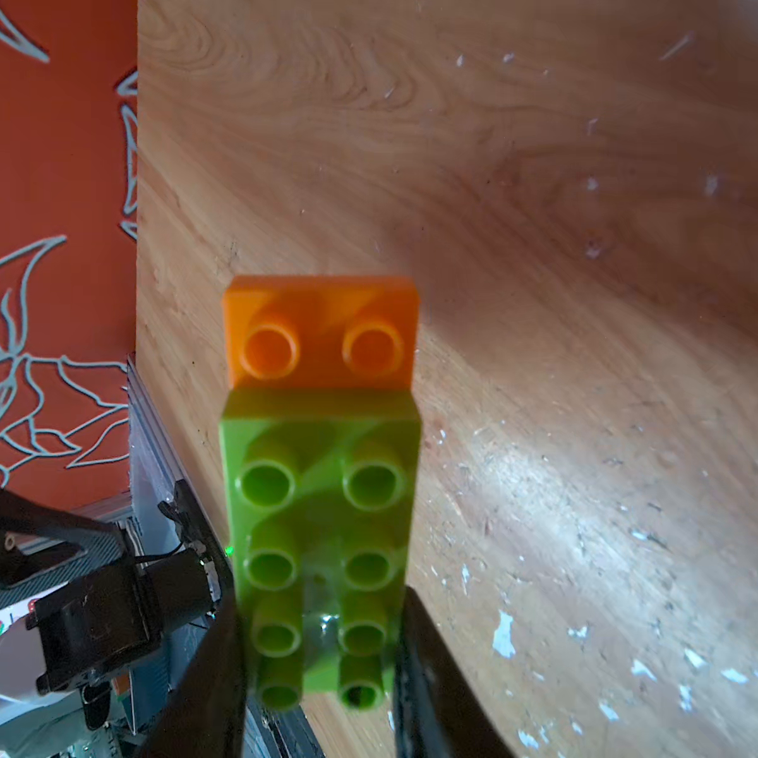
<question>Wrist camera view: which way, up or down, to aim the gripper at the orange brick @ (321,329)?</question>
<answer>up</answer>
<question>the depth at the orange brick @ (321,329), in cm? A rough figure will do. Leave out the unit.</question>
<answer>7</answer>
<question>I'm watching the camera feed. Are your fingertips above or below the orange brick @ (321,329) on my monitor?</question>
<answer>below</answer>
